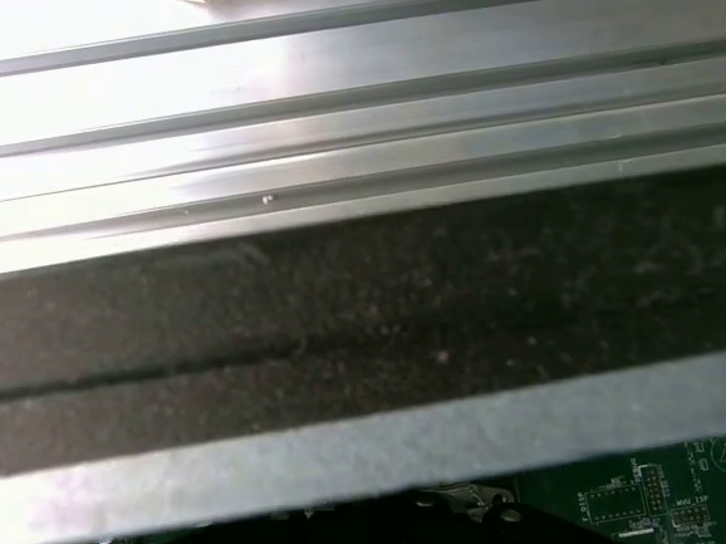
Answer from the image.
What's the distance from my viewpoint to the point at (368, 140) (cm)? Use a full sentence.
The point at (368, 140) lies at roughly 21.7 cm from the camera.

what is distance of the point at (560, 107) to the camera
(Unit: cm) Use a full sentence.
The z-distance from the camera to the point at (560, 107) is 22.1 cm.

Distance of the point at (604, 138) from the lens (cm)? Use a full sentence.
The picture puts the point at (604, 138) at a depth of 22.1 cm.

